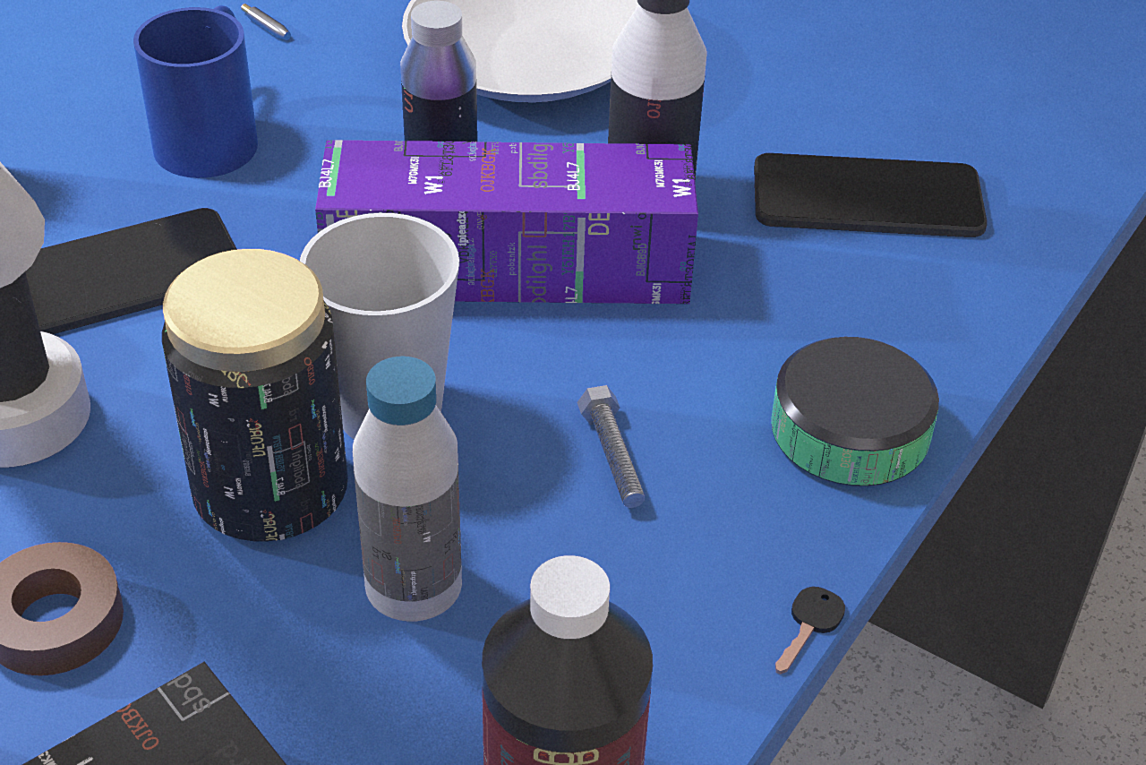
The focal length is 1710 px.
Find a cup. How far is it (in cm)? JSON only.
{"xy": [384, 280], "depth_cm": 90.0}
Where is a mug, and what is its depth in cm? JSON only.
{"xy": [197, 96], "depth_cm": 102.5}
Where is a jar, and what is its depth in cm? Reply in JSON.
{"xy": [256, 393], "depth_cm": 77.6}
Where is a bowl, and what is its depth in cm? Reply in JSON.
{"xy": [539, 45], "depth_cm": 117.6}
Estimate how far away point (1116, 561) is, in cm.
204.1
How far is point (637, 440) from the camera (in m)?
0.911
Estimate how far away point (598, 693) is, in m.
0.654
